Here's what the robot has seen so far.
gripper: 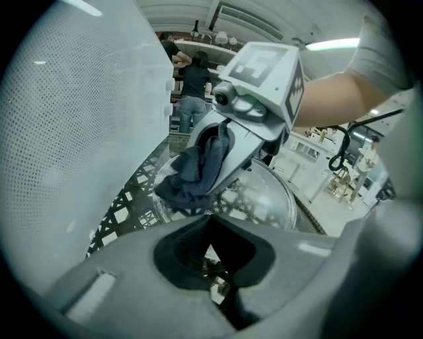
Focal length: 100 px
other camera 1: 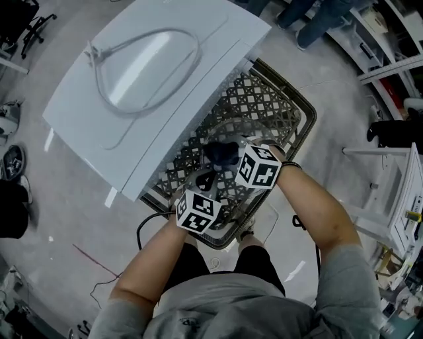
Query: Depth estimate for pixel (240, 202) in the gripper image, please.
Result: The range from the camera to pixel (240, 202) in the gripper image is 16.5 cm.
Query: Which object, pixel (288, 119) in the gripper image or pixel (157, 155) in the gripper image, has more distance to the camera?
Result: Checking pixel (288, 119) in the gripper image against pixel (157, 155) in the gripper image, the farther from the camera turns out to be pixel (157, 155) in the gripper image.
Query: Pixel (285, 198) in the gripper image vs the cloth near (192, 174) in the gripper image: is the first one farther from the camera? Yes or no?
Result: Yes
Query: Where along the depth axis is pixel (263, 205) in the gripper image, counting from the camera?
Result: The z-distance from the camera to pixel (263, 205) in the gripper image is 16.2 cm.
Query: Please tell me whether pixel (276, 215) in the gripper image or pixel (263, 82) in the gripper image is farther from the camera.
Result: Comparing pixel (276, 215) in the gripper image with pixel (263, 82) in the gripper image, the object at greater depth is pixel (276, 215) in the gripper image.
